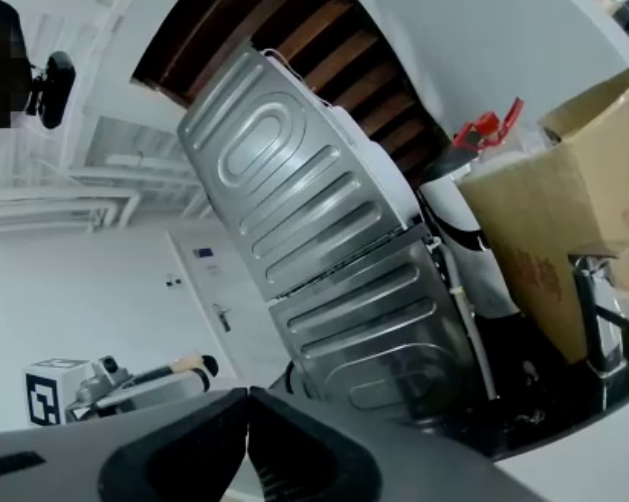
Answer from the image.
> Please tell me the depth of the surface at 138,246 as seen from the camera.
71.1 in
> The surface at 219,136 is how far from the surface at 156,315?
66.5 in
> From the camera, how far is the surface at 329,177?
24.5 in
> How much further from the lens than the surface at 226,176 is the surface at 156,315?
35.7 in
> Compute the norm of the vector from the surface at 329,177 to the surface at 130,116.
57.8 in
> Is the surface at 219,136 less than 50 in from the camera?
yep
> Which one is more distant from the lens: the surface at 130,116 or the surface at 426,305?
the surface at 130,116
